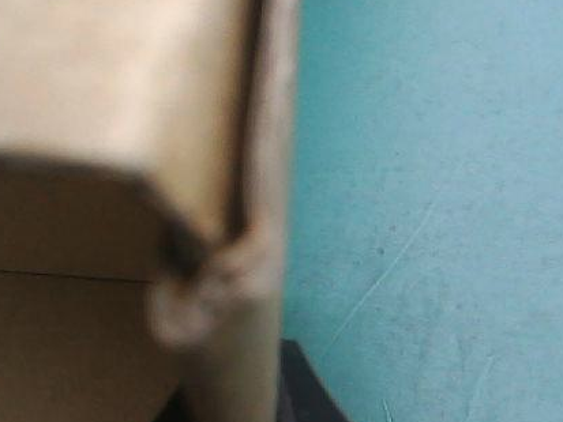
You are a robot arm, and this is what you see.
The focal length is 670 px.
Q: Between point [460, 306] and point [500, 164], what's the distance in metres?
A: 0.055 m
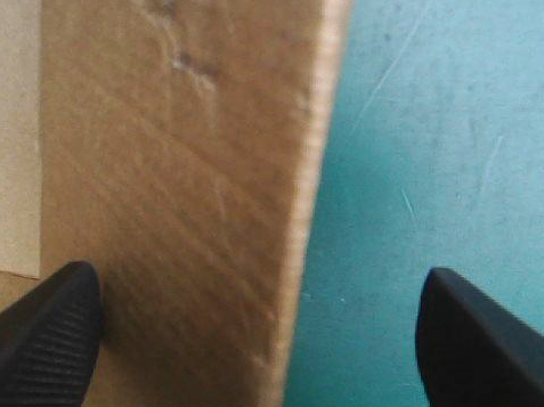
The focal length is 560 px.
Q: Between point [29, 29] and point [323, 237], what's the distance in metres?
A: 0.120 m
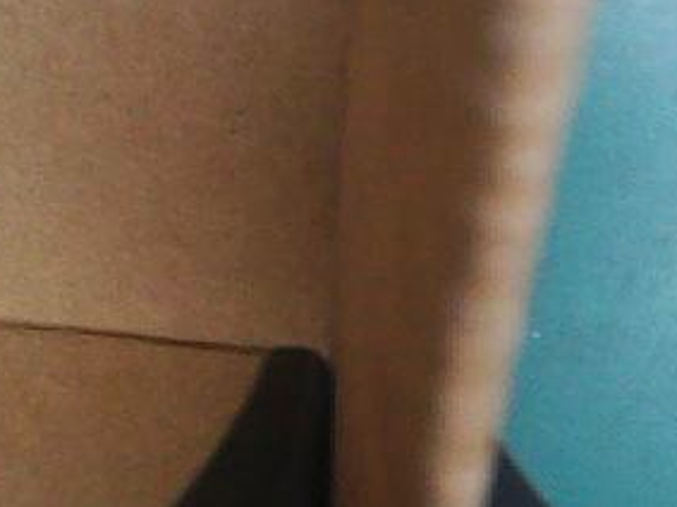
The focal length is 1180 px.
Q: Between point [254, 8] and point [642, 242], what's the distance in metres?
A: 0.068 m
